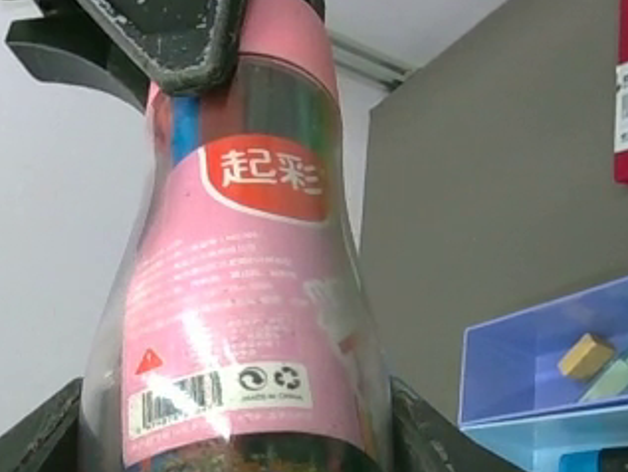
Looking through the camera, the point at 436,348 is about 72.6 centimeters away.
Comparing the point at 482,34 with the point at 48,346, the nearer to the camera is the point at 48,346.
Relative to the camera, the point at 448,6 sits at a depth of 88.7 centimeters.
The camera is separated from the point at 623,20 by 62.4 centimeters.
The depth of the point at 555,36 is 71.0 centimeters.
In this image, the depth of the point at 573,38 is roughly 69.1 centimeters.
